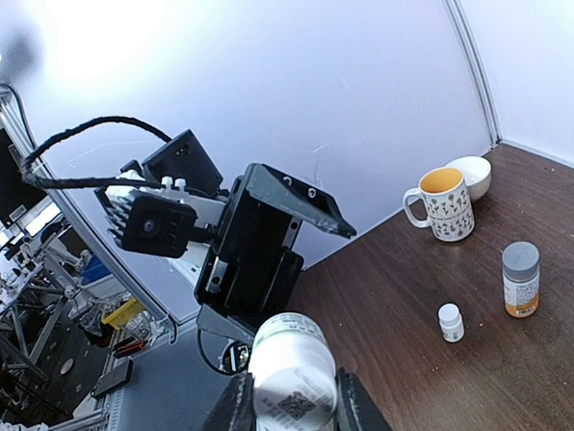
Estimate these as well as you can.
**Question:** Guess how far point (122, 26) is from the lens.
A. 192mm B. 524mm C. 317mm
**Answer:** B.

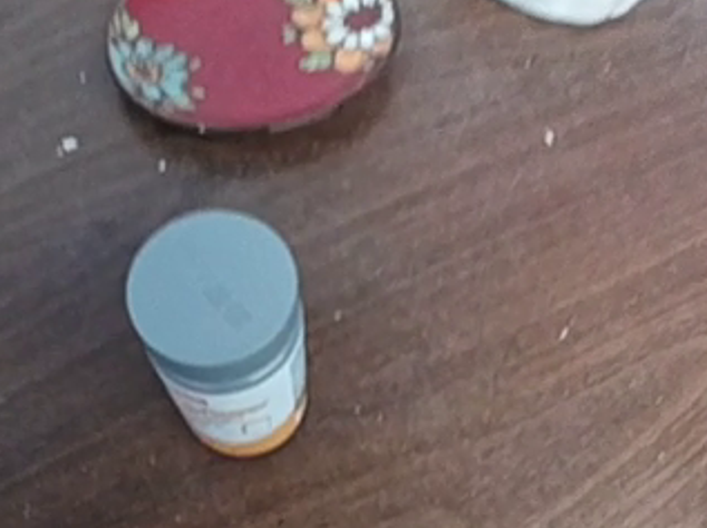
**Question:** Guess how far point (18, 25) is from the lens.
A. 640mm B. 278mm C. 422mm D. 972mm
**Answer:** C.

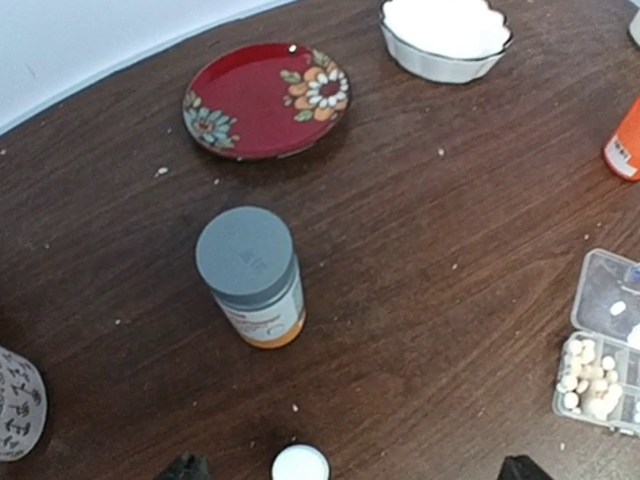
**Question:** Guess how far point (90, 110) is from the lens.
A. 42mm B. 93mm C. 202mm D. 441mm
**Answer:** D.

